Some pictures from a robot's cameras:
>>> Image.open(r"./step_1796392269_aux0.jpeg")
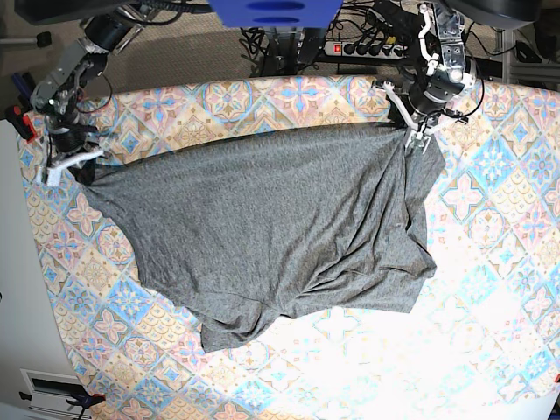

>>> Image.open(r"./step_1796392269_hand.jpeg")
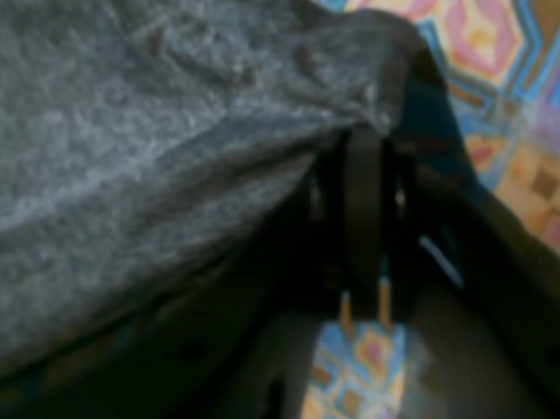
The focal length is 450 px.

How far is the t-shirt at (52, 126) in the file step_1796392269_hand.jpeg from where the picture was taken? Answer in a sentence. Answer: That's 177 millimetres.
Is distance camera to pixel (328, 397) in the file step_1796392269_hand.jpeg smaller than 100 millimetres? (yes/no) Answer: No.
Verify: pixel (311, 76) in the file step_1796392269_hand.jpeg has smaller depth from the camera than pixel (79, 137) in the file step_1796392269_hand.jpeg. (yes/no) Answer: Yes.
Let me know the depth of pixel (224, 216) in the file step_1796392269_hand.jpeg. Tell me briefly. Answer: Around 141 millimetres.
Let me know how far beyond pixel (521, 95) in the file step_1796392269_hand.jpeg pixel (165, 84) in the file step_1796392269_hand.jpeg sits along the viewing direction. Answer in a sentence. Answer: The gap is 29 millimetres.
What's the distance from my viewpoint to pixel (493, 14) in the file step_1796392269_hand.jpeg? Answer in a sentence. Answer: It's 141 millimetres away.
